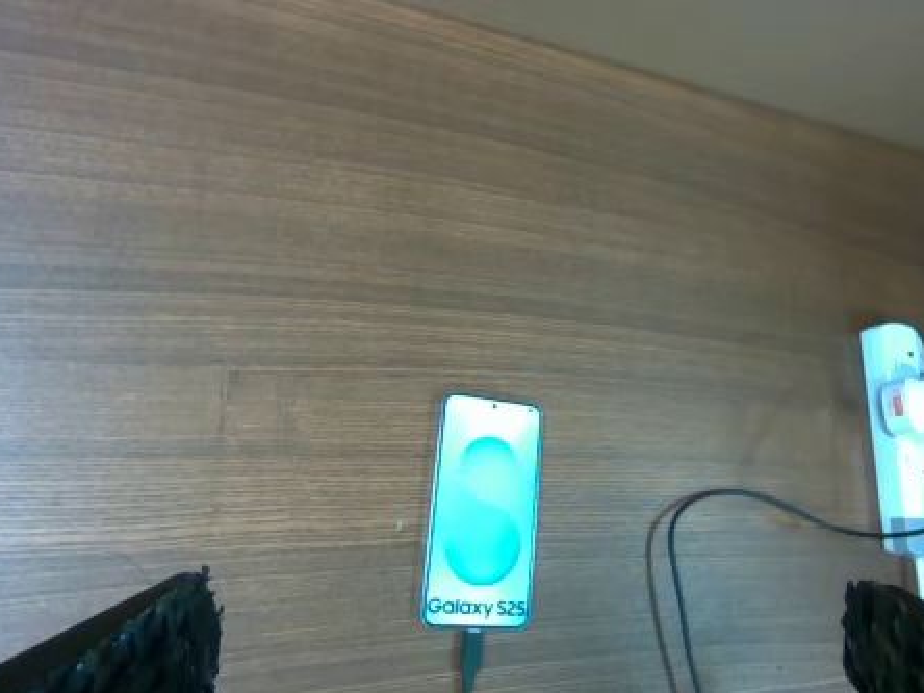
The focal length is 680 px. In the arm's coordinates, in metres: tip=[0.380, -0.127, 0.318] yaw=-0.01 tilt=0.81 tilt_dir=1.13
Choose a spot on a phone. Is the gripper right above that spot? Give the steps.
Phone: pixel (490, 438)
Going straight down, the gripper lands at: (308, 567)
Gap right in the image: about 0.106 m
Gap up in the image: about 0.084 m
Image right, in the arm's axes = (cos(yaw), sin(yaw)) = (cos(-0.01), sin(-0.01)) = (1.000, -0.010)
Image up, in the arm's axes = (-sin(yaw), cos(yaw)) = (0.010, 1.000)
Move = gap right * image right + gap up * image up = 0.106 * (1.000, -0.010) + 0.084 * (0.010, 1.000) = (0.107, 0.083) m
Target = tip + move = (0.380, -0.127) + (0.107, 0.083) = (0.487, -0.044) m
Length of the move = sqrt(0.107^2 + 0.083^2) = 0.135 m
Lined up (within 0.02 m)? 0.135 >= 0.02, so no
